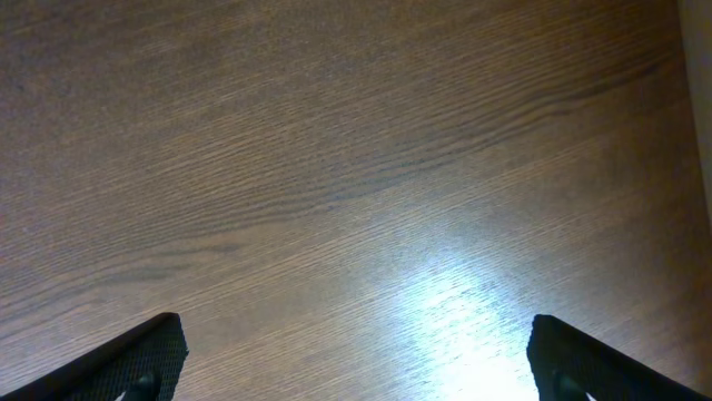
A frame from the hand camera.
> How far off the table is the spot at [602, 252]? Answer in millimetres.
About 0 mm
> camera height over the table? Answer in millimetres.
About 251 mm
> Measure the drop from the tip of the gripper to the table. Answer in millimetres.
About 164 mm
